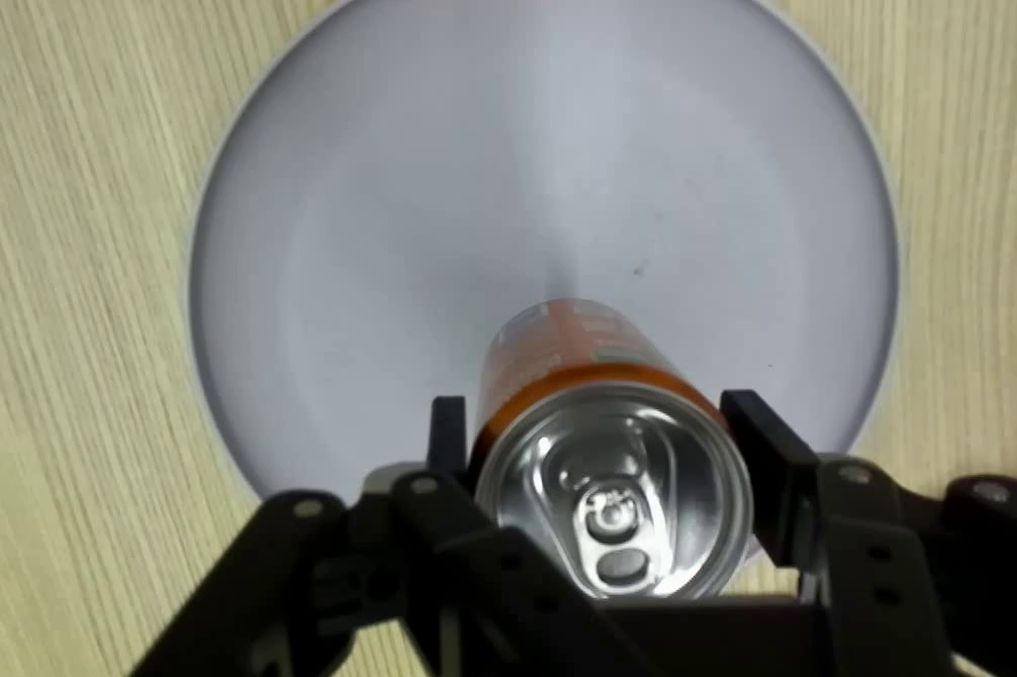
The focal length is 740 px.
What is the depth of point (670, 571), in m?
0.147
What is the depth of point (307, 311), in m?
0.289
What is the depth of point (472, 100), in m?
0.264
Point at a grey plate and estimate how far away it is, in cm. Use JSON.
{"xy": [495, 155], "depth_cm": 27.0}
